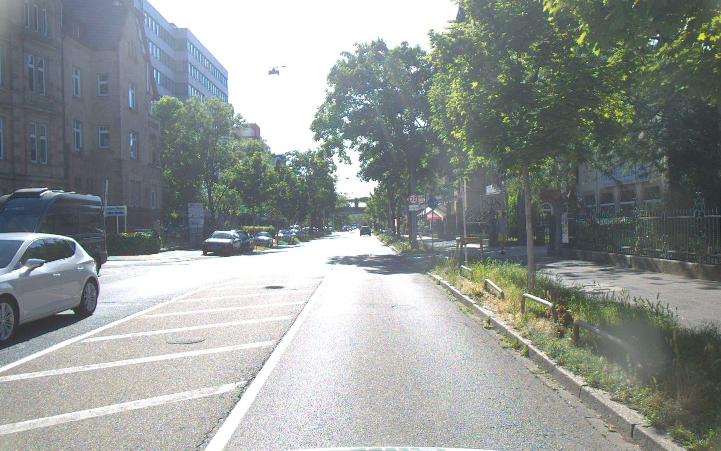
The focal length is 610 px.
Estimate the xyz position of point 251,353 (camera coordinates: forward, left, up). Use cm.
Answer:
(703, 133, -145)

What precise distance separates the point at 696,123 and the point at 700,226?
453 cm

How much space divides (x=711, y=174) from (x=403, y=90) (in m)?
18.1

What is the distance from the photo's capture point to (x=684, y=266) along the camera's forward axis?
1322 centimetres

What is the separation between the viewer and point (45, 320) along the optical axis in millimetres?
9126

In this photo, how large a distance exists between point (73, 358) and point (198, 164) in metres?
55.7

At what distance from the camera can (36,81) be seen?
36.5m

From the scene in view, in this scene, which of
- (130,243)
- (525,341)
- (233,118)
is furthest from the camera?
(233,118)

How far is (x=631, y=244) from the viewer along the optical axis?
18.7 meters

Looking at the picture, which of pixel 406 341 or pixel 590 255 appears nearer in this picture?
pixel 406 341

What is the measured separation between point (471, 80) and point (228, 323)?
18.5ft

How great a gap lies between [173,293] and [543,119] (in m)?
8.39

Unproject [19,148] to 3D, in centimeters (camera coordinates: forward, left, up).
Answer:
(3483, 1991, 403)

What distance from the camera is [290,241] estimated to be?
66.6 m

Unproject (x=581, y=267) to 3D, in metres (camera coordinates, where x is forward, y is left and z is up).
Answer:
(16.64, -5.92, -1.18)

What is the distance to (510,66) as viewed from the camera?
914 centimetres

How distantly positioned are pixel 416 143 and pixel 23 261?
29955mm

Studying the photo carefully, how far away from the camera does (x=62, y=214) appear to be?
18.8 metres

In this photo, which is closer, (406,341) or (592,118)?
(406,341)

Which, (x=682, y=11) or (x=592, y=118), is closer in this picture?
(x=682, y=11)

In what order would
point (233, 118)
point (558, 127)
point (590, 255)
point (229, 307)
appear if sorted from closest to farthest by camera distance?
1. point (558, 127)
2. point (229, 307)
3. point (590, 255)
4. point (233, 118)

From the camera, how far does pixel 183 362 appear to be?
660 cm

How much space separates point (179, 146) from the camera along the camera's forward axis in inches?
2390
